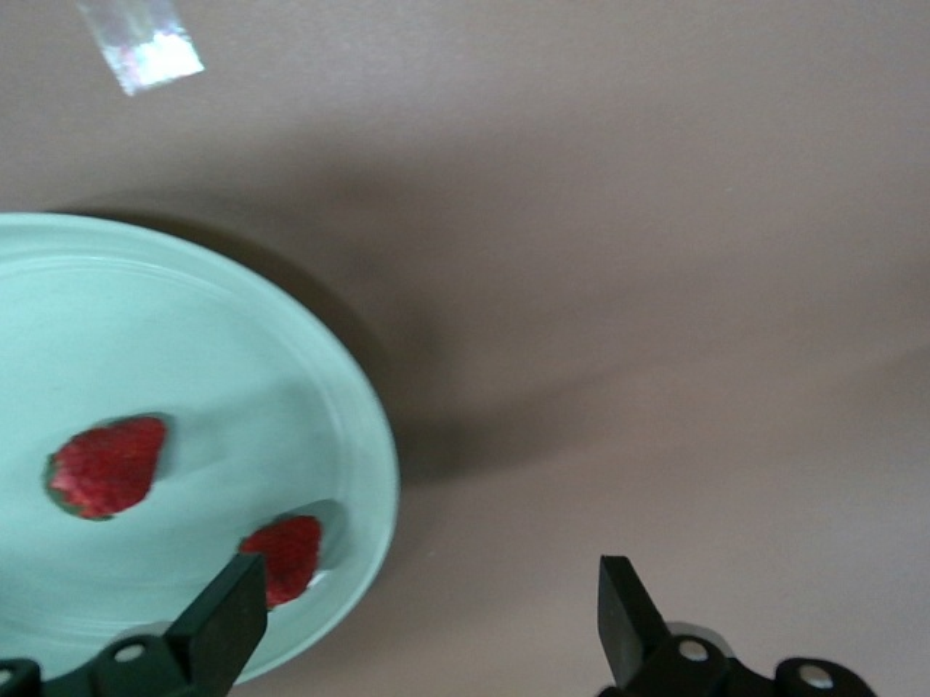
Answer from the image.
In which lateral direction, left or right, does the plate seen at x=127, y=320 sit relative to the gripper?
Left.
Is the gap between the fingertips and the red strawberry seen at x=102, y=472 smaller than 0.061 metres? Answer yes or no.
No.
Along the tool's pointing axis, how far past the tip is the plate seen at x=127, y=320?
About 3.1 centimetres.
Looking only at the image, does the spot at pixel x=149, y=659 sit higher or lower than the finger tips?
Lower.
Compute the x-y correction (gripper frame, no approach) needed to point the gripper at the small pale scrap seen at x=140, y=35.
Left: 8.7 centimetres, up: 15.6 centimetres.
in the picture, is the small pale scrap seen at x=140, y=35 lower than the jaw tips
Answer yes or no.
No.
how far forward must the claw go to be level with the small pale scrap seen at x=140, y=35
About 1.4 centimetres.
